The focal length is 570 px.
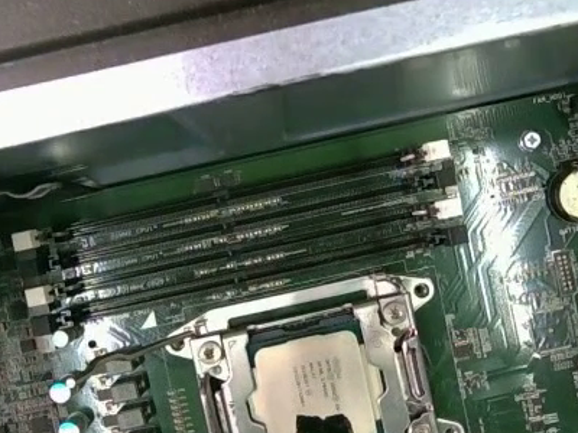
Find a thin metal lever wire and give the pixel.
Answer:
(140, 348)

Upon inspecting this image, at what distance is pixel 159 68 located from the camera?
2.63 inches

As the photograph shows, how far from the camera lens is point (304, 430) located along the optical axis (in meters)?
0.148

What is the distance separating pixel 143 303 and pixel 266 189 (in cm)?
6.3

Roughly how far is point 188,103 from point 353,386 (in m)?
0.163

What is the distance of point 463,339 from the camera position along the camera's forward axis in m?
0.216

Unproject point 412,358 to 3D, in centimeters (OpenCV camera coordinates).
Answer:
(4.5, 5.2, 20.9)

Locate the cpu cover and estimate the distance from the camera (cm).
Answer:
(216, 396), 21.2 cm

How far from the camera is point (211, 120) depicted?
0.143 m

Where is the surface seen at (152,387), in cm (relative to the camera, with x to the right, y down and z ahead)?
(-5.2, 6.5, 21.6)

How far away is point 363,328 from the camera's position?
0.208 metres

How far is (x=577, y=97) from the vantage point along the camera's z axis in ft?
0.703

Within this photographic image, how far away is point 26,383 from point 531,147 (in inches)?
8.29

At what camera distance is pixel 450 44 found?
67 mm

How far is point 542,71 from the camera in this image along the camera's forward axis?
0.573 ft

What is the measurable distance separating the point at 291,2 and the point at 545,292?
0.609 feet
